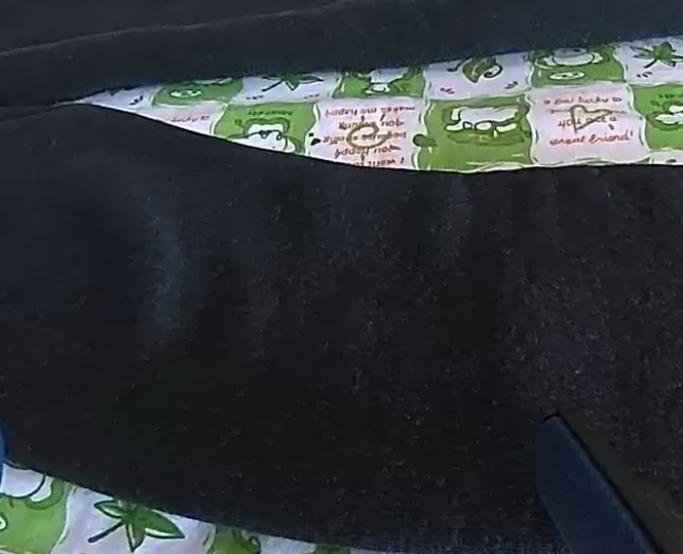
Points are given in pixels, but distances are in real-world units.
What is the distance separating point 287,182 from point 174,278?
5.1 cm

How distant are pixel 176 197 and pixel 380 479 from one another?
12.1cm

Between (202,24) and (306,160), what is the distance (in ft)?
0.307

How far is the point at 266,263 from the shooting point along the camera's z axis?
0.190 m

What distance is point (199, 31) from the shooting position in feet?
0.837

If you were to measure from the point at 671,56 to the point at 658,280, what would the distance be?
13.6 cm

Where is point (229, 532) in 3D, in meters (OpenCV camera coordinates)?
(-0.026, 0.064, 0.145)

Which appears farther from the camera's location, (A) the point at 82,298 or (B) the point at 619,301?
(A) the point at 82,298

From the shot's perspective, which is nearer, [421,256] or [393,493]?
[393,493]

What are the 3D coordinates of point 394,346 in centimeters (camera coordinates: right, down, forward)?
(1.4, 1.8, 16.2)

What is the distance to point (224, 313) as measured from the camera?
7.11 inches

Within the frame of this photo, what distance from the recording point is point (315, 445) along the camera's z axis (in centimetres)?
14.8

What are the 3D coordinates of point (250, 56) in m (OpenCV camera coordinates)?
(-0.038, -0.094, 0.257)

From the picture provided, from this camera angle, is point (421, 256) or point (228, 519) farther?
point (421, 256)

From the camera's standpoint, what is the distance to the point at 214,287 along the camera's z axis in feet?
0.613

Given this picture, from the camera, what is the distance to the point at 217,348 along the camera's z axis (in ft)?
0.568

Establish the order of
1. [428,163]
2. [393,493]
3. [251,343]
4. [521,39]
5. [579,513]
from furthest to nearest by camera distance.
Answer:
[521,39] > [428,163] > [251,343] > [393,493] > [579,513]

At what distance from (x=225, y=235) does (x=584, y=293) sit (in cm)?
11.1

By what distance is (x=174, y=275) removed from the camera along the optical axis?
190 mm

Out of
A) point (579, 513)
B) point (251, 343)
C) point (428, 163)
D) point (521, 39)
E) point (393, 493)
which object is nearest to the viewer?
point (579, 513)

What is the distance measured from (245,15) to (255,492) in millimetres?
221

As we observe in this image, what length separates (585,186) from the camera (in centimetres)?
17.9

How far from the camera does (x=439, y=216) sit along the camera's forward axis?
0.620ft
